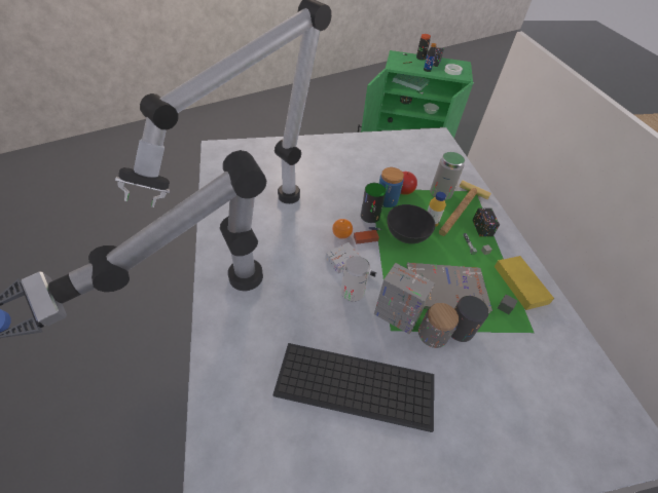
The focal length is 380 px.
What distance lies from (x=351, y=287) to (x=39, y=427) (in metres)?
1.500

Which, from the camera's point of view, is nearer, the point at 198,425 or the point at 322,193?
the point at 198,425

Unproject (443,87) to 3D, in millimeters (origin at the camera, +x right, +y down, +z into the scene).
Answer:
(766, -1062, 2533)

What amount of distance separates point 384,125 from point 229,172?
210.9cm

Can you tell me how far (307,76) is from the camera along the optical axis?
100.8cm

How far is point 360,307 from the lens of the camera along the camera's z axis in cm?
102.3

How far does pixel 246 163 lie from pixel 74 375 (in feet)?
4.998

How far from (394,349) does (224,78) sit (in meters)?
0.762

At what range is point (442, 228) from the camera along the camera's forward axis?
1207 mm

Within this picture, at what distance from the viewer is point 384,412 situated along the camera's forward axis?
82.9 cm

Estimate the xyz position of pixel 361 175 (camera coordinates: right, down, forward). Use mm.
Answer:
(120, -264, 1402)

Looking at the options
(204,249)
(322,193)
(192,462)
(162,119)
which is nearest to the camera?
(192,462)

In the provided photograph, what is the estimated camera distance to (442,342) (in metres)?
0.929

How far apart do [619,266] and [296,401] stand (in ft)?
3.242

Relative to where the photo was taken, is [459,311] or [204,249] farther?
[204,249]

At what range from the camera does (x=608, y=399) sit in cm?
89.6

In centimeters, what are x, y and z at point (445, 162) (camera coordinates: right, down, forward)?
(37.9, -27.2, 123.1)

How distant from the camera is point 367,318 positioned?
1001 millimetres

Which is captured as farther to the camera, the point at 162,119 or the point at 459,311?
the point at 459,311

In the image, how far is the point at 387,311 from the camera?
96.8cm

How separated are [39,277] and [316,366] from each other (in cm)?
62.5

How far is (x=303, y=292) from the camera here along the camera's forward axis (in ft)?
3.427

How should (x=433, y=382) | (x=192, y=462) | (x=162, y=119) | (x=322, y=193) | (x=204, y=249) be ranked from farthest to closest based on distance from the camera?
(x=322, y=193), (x=204, y=249), (x=433, y=382), (x=162, y=119), (x=192, y=462)
